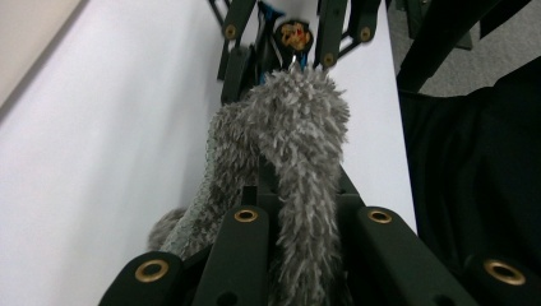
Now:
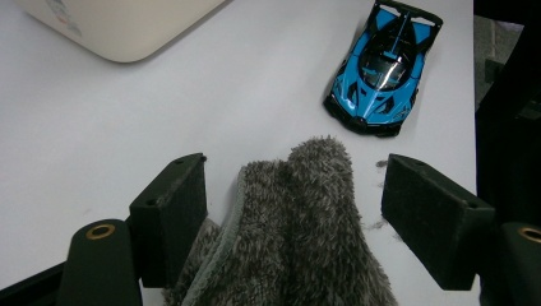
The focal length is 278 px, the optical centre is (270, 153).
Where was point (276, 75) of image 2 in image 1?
[150, 176]
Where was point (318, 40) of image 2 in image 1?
[199, 92]
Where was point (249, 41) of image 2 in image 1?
[97, 123]
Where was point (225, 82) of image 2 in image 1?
[74, 213]
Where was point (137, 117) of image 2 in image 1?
out of view
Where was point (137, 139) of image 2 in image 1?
out of view
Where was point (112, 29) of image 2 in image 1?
out of view
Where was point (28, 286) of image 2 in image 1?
on the gripper
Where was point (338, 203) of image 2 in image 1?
moved
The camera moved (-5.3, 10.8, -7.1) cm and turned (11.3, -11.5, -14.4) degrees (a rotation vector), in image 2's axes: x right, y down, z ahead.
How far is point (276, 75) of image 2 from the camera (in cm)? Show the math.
Same point in image 1: (150, 176)
Lens distortion: small
With the camera's turn undone = (150, 176) rotated by (-11.3, 11.5, 14.4) degrees = (201, 206)
Shift in y = 206 − 75 = 131 px
Pixels from centre = 206 − 153 = 53 px
Depth = (focal length × move down − pixels from centre × move ahead) ÷ shift = (278 × 10.8 − 53 × (-7.1)) ÷ 131 = (3002.4 − (-376.3)) ÷ 131 = 3378.7 ÷ 131 = 25.8 cm
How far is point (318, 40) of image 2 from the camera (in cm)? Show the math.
Same point in image 1: (199, 92)
Lens distortion: small
With the camera's turn undone = (199, 92) rotated by (-11.3, 11.5, 14.4) degrees = (267, 140)
Shift in y = 140 − 40 = 100 px
Pixels from centre = 140 − 153 = -13 px
Depth = (focal length × move down − pixels from centre × move ahead) ÷ shift = (278 × 10.8 − (-13) × (-7.1)) ÷ 100 = (3002.4 − 92.3) ÷ 100 = 2910.1 ÷ 100 = 29.1 cm
